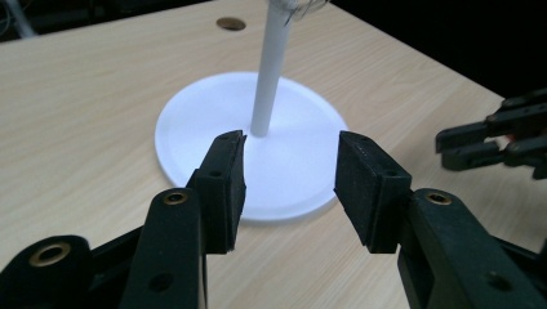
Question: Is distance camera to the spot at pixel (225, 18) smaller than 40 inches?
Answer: Yes

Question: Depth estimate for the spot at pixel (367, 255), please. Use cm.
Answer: About 24.1 centimetres

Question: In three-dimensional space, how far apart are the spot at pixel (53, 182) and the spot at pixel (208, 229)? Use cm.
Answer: About 23.1 centimetres

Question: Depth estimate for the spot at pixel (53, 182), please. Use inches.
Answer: About 9.4 inches

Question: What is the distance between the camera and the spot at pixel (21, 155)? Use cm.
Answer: About 24.9 centimetres

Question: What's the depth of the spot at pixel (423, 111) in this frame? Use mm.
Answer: About 392 millimetres

